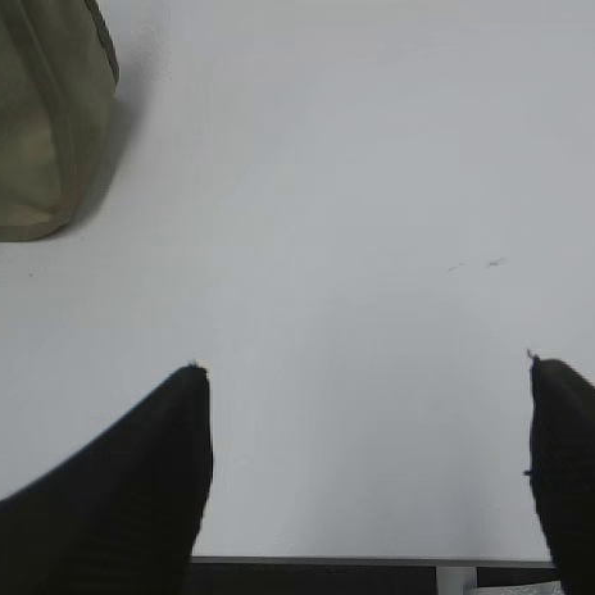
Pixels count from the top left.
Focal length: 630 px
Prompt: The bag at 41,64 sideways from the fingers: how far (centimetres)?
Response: 18.3 cm to the left

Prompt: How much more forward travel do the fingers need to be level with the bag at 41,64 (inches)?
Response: Approx. 11.3 in

